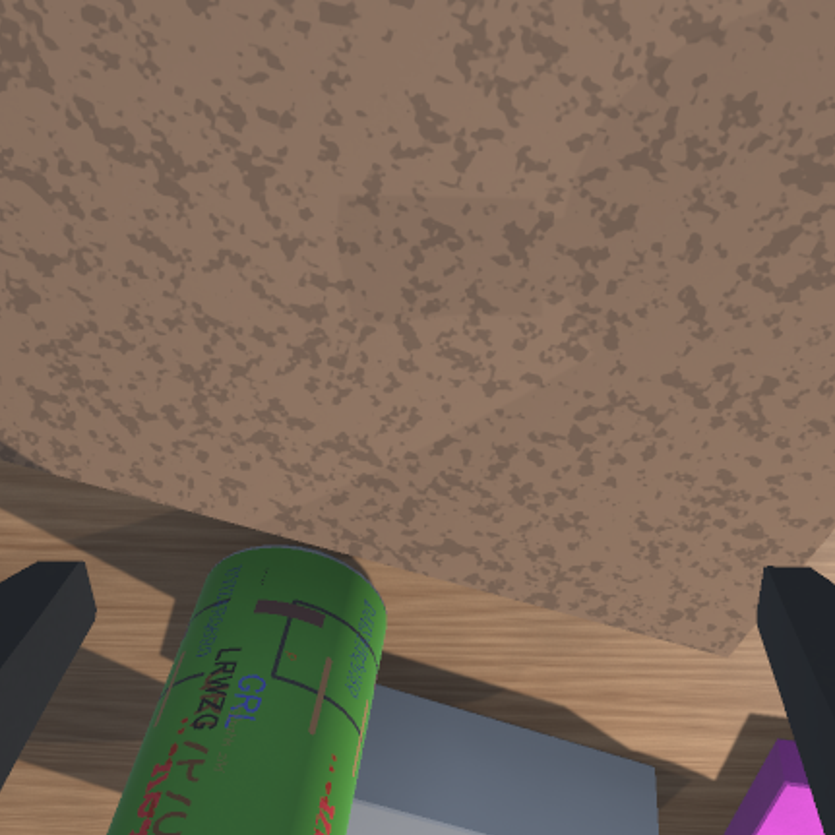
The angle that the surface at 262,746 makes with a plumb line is 0 deg.
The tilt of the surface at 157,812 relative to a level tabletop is 90 deg.
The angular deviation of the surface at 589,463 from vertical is 90 deg.
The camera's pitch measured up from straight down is 40 deg.
